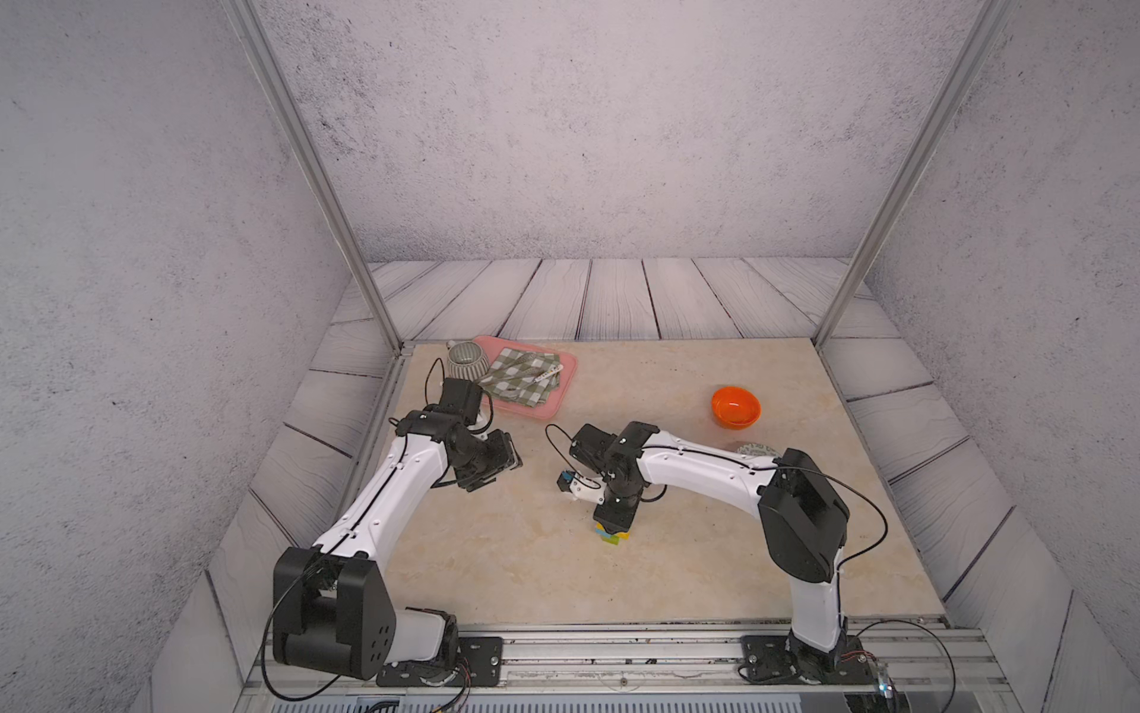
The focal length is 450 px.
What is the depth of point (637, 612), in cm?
80.2
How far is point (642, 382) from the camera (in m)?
1.158
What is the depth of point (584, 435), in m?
0.721
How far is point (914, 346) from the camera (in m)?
0.927
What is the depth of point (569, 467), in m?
0.793
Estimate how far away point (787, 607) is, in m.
0.807
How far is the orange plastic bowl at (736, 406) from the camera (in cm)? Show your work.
Physical size ≈ 10.7 cm
Endpoints: (719, 389), (753, 423)
Size in pixels = √((753 − 719)² + (423 − 389)²) = 48 px
Distance from the camera = focal length × physical size / size in pixels = 450 × 10.7 / 48 = 100.3 cm
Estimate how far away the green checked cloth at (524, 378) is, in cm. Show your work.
Physical size ≈ 18.0 cm
Endpoints: (488, 374), (559, 381)
Size in pixels = √((559 − 488)² + (381 − 374)²) = 71 px
Distance from the camera = focal length × physical size / size in pixels = 450 × 18.0 / 71 = 114.1 cm
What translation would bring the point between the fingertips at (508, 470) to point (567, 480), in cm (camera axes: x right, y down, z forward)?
11.2, 1.0, -4.4
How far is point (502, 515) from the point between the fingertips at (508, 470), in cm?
14.1
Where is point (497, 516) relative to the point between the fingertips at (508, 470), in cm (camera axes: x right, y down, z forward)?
-3.7, 11.2, 8.3
